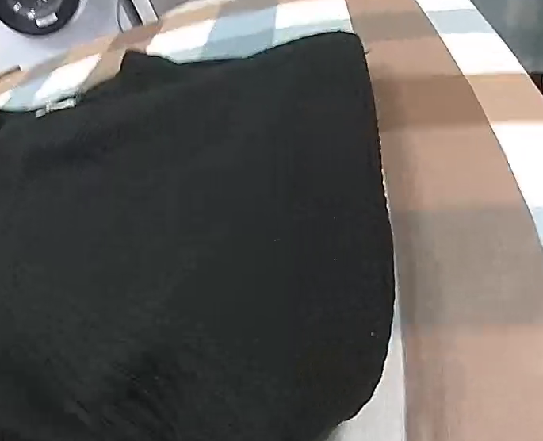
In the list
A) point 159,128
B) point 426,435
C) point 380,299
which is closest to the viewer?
point 426,435

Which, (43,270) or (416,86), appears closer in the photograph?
(43,270)

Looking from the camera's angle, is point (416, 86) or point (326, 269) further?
point (416, 86)

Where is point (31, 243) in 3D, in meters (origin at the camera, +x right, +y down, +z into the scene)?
(-0.128, 0.008, 0.239)

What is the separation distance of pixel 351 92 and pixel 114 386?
20.7 centimetres

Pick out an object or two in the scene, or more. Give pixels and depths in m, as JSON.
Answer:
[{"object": "black knitted garment", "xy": [98, 279], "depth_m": 0.207}, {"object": "checked desk", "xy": [495, 297], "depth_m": 0.178}]

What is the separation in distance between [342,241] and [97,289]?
0.108 meters

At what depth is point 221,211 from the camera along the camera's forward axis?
0.724ft

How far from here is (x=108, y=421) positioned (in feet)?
0.513

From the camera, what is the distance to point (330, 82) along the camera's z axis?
0.288m

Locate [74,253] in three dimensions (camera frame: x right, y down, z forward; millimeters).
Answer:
(-97, 14, 226)

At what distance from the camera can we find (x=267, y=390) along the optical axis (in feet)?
0.517

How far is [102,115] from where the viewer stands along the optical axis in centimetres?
31.0

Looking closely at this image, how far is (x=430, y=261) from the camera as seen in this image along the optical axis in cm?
19.7

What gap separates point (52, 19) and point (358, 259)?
2352mm

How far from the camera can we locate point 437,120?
0.888 feet

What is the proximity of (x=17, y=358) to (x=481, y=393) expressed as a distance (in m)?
0.187

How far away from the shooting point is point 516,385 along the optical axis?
0.149 metres
